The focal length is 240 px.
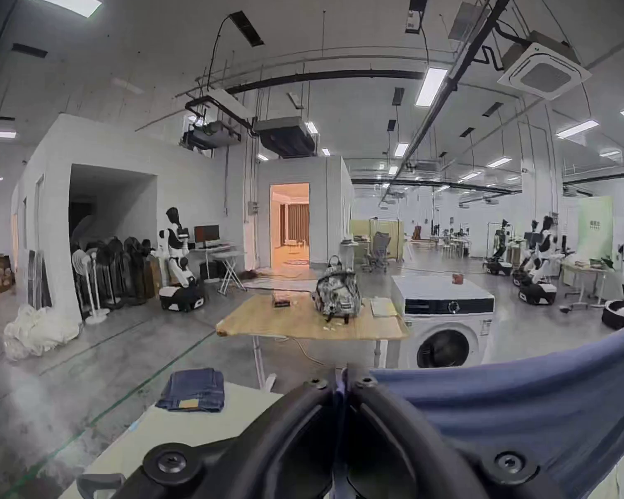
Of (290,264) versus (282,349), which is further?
(290,264)

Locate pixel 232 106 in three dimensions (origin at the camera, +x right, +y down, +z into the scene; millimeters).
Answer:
(-1482, -2562, 3644)

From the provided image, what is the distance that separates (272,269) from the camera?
6.216m

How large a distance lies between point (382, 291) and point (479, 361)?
10.014 ft

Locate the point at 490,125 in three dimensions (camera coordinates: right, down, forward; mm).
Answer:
(6034, -4497, 5891)

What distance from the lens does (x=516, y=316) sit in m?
2.591

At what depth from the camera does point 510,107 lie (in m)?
4.544

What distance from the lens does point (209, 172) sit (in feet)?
18.653

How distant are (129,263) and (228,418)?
4492mm

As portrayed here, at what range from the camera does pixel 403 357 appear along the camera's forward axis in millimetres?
1245

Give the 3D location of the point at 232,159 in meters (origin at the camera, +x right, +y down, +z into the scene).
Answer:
(-2.131, -2.385, 5.839)

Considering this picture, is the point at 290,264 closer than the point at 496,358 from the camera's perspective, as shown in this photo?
No

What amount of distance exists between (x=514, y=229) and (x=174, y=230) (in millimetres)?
8060

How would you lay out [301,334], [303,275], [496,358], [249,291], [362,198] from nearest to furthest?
[301,334]
[496,358]
[249,291]
[303,275]
[362,198]

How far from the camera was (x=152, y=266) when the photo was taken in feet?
13.107

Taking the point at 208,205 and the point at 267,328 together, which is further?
the point at 208,205

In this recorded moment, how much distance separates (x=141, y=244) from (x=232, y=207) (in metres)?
2.709

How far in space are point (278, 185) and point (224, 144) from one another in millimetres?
1880

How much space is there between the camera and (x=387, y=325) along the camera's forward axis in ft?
3.730

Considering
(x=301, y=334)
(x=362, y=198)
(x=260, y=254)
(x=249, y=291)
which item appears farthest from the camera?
(x=362, y=198)

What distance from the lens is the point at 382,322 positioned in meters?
1.163

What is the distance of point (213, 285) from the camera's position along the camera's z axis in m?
4.808

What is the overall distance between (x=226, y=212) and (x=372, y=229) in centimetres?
432.2
